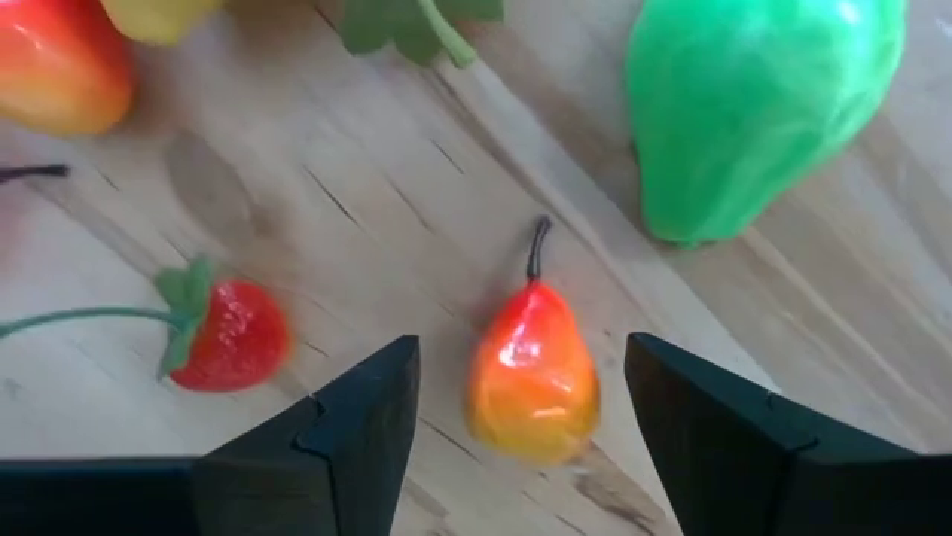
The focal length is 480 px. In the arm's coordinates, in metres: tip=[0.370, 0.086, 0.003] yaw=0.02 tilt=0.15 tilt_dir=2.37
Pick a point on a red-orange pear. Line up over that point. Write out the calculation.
Red-orange pear: pixel (531, 377)
Spot straight below the gripper: (531, 348)
Offset right in the picture ≈ 0.000 m
Offset up in the picture ≈ 0.000 m
Picture right, in the arm's axes = (cos(yaw), sin(yaw)) = (cos(0.02), sin(0.02)) = (1.000, 0.020)
Picture up, in the arm's axes = (-sin(yaw), cos(yaw)) = (-0.020, 1.000)
Move = offset right × picture right + offset up × picture up = 0.000 × (1.000, 0.020) + 0.000 × (-0.020, 1.000) = (0.000, 0.000) m
New position = tip + move = (0.370, 0.086) + (0.000, 0.000) = (0.370, 0.086) m
Length of the move = √(0.000² + 0.000²) = 0.000 m
Lined up before moving (within 0.02 m)? 0.000 < 0.02, so yes
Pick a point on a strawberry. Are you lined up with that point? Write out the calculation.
Strawberry: pixel (225, 335)
Spot straight below the gripper: (531, 348)
Offset right in the picture ≈ -0.067 m
Offset up in the picture ≈ 0.005 m
Picture right, in the arm's axes = (cos(yaw), sin(yaw)) = (cos(0.02), sin(0.02)) = (1.000, 0.020)
Picture up, in the arm's axes = (-sin(yaw), cos(yaw)) = (-0.020, 1.000)
Move = offset right × picture right + offset up × picture up = -0.067 × (1.000, 0.020) + 0.005 × (-0.020, 1.000) = (-0.067, 0.004) m
New position = tip + move = (0.370, 0.086) + (-0.067, 0.004) = (0.303, 0.090) m
Length of the move = √((-0.067)² + 0.004²) = 0.067 m
Lined up (within 0.02 m)? 0.067 ≥ 0.02, so no
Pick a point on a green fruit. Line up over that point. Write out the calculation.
Green fruit: pixel (759, 103)
Spot straight below the gripper: (531, 348)
Offset right in the picture ≈ 0.038 m
Offset up in the picture ≈ 0.052 m
Picture right, in the arm's axes = (cos(yaw), sin(yaw)) = (cos(0.02), sin(0.02)) = (1.000, 0.020)
Picture up, in the arm's axes = (-sin(yaw), cos(yaw)) = (-0.020, 1.000)
Move = offset right × picture right + offset up × picture up = 0.038 × (1.000, 0.020) + 0.052 × (-0.020, 1.000) = (0.037, 0.053) m
New position = tip + move = (0.370, 0.086) + (0.037, 0.053) = (0.407, 0.139) m
Length of the move = √(0.037² + 0.053²) = 0.065 m
Lined up before moving (within 0.02 m)? 0.065 ≥ 0.02, so no
